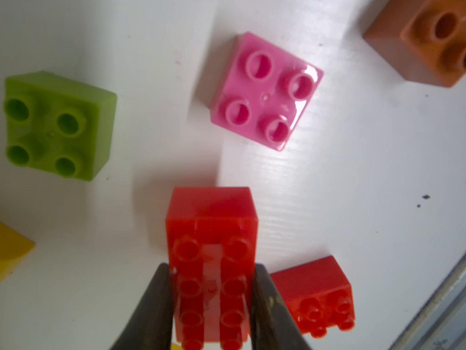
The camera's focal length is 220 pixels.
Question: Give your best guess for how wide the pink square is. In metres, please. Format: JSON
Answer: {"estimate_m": 0.033}

